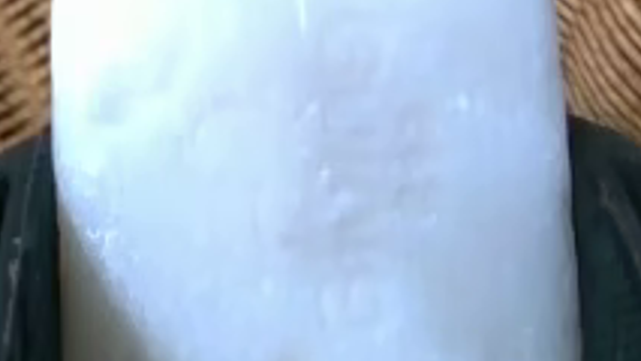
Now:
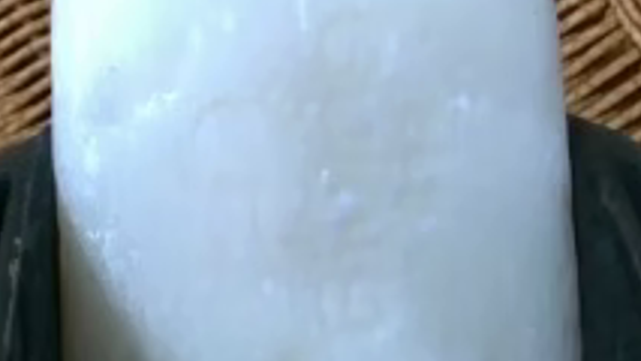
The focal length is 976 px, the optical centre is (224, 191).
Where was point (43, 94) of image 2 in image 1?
out of view
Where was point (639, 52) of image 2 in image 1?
out of view
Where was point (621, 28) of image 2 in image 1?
out of view
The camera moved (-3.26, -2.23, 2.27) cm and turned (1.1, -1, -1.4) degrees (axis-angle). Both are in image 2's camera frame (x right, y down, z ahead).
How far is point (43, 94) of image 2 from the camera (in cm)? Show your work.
Same point in image 1: out of view, so can't triangulate
Depth ~ 23.9 cm
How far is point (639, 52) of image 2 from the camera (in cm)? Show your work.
Same point in image 1: out of view, so can't triangulate
Depth ~ 21.7 cm
